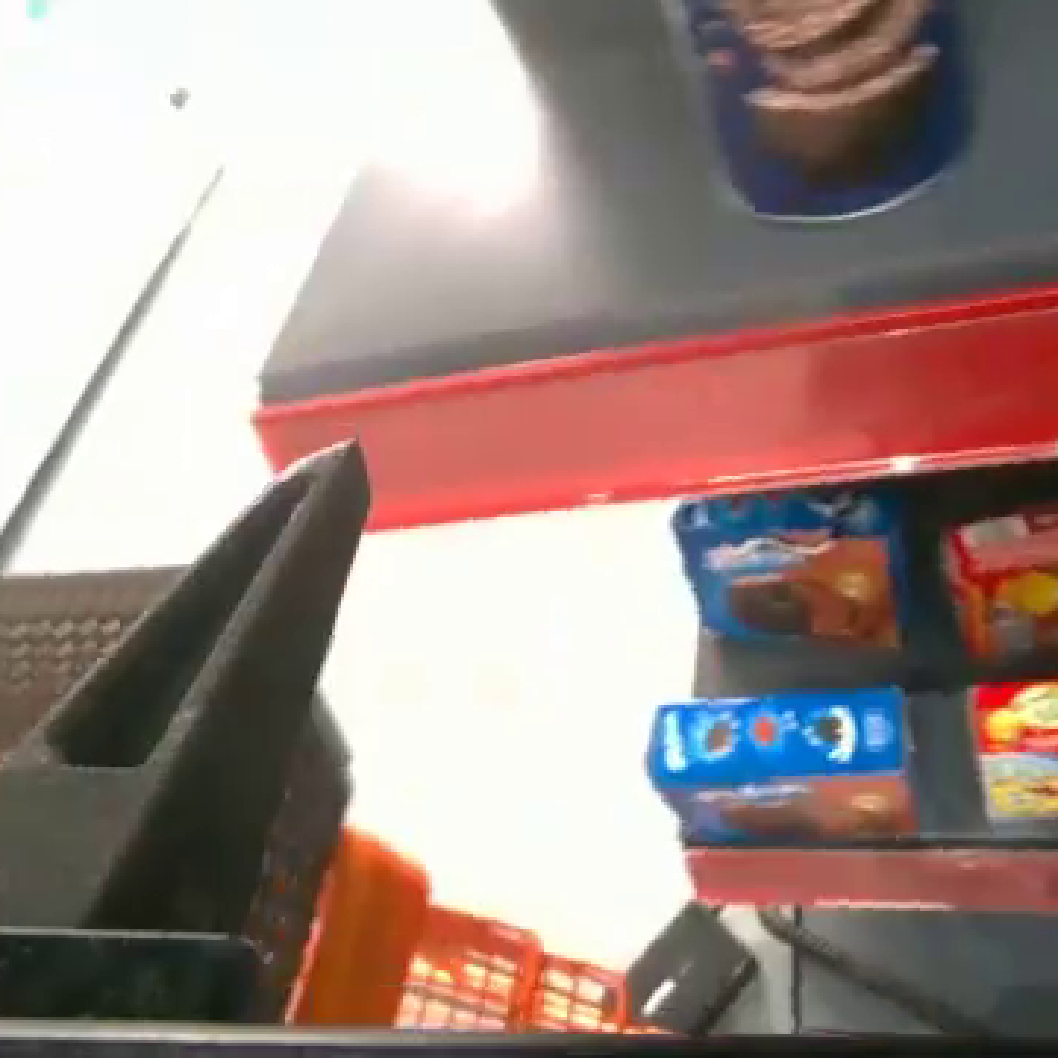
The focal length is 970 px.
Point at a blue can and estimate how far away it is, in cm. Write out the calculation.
Pixel: (833, 83)
Opposite edges: (712, 110), (968, 110)
Span in the image = 968 - 712 = 256 px
Real span ≈ 6.2 cm
Distance = focal length × real span / span in the image = 970 × 6.2 / 256 = 23.5 cm
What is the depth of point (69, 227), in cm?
216.6
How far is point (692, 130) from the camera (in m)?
0.29
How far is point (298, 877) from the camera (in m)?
0.32
